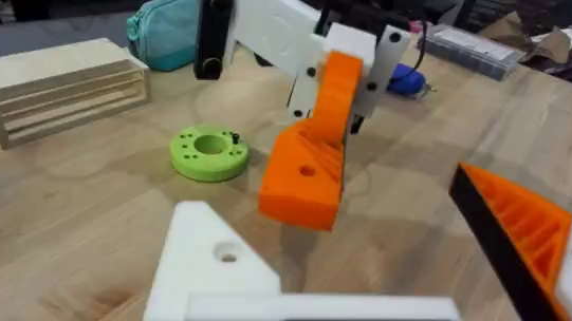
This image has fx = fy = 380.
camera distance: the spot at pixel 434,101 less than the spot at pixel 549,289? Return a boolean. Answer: false
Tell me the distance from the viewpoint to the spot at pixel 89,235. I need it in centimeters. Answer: roughly 33.6 cm
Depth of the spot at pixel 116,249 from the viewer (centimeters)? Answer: roughly 32.9 cm
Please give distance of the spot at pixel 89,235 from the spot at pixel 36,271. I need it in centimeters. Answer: roughly 4.8 cm
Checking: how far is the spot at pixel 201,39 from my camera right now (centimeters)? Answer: roughly 36.8 cm
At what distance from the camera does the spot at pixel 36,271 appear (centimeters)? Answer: roughly 30.1 cm
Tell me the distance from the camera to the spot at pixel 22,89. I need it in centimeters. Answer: roughly 41.8 cm
